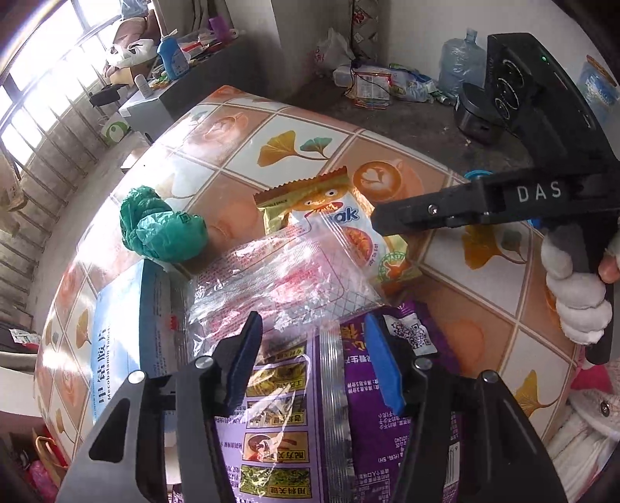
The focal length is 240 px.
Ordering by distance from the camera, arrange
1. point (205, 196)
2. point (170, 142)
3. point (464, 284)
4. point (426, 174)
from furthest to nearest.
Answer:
1. point (170, 142)
2. point (205, 196)
3. point (426, 174)
4. point (464, 284)

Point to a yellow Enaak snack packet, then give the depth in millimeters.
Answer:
(359, 231), 152 millimeters

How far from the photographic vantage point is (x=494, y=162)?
0.74 meters

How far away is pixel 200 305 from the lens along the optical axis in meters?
0.15

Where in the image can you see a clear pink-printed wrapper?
[279, 286]

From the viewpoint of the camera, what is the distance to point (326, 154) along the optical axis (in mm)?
204

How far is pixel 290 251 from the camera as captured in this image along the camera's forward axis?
5.98 inches

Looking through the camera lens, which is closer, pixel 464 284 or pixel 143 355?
pixel 143 355

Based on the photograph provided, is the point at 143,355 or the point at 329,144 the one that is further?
the point at 329,144

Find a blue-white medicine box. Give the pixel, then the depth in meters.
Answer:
[124, 341], 0.115 meters

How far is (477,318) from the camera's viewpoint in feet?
0.45

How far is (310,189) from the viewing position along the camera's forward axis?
174 millimetres

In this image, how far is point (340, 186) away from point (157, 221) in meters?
0.14

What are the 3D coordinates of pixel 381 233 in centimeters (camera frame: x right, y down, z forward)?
(4.5, -1.7, 14.6)

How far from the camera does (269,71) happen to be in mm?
930

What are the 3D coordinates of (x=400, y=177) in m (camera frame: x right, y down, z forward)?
(0.078, -0.072, 0.186)

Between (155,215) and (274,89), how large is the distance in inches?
49.76

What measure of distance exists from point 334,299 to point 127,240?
17.7 centimetres

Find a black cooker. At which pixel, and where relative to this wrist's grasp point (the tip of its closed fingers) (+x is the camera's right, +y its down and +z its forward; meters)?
[477,116], offset (0.694, -0.633, 0.538)

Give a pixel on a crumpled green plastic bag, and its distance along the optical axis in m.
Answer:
(159, 228), 0.137 m

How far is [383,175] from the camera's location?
7.43 inches

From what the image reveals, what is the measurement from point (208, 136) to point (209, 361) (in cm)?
27.1

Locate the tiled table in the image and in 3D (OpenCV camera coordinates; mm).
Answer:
[295,128], at (-16, -140, 224)
